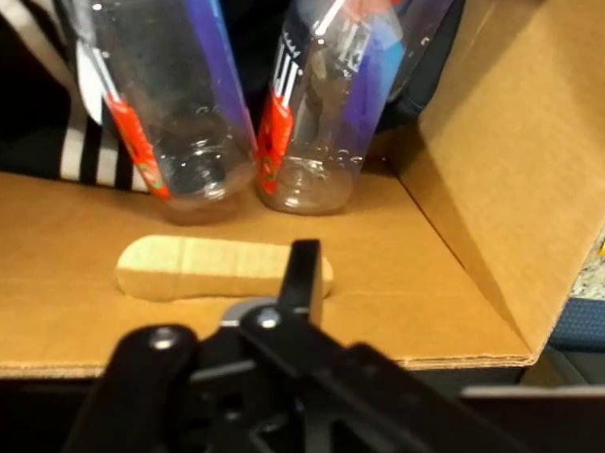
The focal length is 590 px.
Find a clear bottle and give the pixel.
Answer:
(158, 67)

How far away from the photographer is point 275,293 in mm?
311

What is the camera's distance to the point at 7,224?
320mm

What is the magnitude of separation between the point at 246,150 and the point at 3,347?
0.525 feet

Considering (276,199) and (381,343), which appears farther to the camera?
(276,199)

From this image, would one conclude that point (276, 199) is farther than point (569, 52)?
Yes

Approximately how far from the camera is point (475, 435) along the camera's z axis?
75 millimetres

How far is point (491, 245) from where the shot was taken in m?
0.365

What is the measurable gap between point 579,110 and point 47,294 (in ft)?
0.913

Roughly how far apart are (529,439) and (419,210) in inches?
14.94

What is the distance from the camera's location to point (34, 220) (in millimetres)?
326

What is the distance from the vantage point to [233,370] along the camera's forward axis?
0.114 meters

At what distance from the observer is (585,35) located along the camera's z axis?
0.995 ft

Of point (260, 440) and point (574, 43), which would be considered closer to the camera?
point (260, 440)

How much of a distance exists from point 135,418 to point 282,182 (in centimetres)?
29.8

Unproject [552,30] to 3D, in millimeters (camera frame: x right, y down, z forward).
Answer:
(147, -116, 331)

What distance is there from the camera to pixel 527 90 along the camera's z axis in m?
0.350

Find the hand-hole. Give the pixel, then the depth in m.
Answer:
[202,267], 0.296 m

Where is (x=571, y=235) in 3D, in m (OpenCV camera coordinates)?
(0.143, 0.005, 0.300)

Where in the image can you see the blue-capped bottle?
[332, 87]
